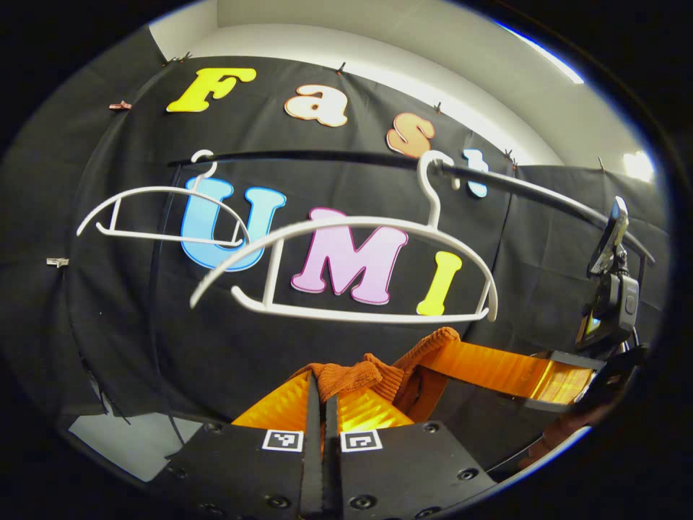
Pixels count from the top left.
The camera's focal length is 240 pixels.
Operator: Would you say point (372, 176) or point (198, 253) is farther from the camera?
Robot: point (372, 176)
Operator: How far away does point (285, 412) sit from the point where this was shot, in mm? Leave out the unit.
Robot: 81
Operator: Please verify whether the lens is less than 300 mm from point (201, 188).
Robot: Nope.
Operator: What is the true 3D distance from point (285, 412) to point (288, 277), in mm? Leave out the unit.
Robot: 628
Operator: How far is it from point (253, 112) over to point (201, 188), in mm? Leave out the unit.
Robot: 375
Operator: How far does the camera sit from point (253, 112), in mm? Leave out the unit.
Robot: 614
